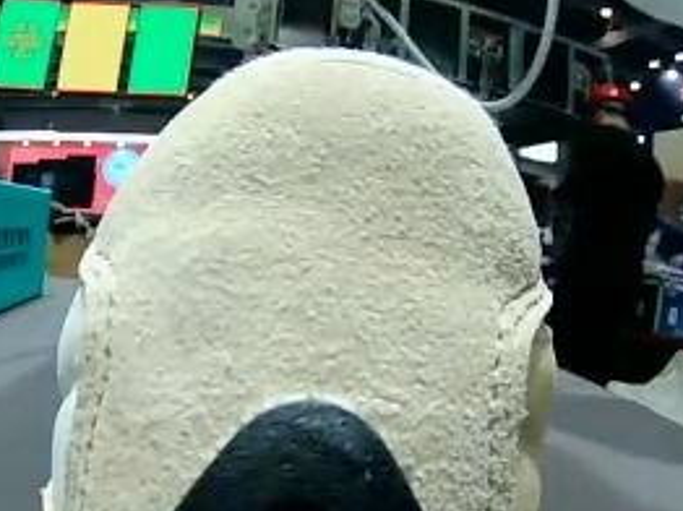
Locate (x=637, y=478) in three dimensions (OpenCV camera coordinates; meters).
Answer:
(0.165, 0.112, 0.253)

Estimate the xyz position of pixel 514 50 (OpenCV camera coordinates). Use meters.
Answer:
(0.880, -1.077, 2.608)

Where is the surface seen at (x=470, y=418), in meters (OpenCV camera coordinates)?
(0.014, 0.016, 0.054)

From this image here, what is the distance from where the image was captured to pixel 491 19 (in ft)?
8.468

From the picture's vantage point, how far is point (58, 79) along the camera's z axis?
4.738 m

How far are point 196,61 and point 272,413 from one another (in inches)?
216.75

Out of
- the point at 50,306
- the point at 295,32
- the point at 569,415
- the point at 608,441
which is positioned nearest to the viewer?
the point at 608,441

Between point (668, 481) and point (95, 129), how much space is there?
5529mm

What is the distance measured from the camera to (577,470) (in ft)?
0.853

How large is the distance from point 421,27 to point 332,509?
2.729m

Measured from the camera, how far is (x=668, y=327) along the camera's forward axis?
4165mm

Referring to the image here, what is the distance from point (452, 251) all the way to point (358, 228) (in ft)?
0.035

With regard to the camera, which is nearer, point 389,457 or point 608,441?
point 389,457

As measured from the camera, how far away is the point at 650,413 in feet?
1.343

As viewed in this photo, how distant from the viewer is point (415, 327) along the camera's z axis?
0.056m

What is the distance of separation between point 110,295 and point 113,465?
0.018 meters

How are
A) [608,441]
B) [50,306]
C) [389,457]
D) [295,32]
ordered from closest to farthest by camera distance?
[389,457] → [608,441] → [50,306] → [295,32]

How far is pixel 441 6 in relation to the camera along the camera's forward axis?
2.513 meters

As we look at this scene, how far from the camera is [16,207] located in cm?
53.0

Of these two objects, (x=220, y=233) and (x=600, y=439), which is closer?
(x=220, y=233)

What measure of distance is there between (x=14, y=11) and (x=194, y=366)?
625.6cm

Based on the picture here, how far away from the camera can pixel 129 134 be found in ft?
16.549

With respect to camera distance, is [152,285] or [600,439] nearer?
[152,285]
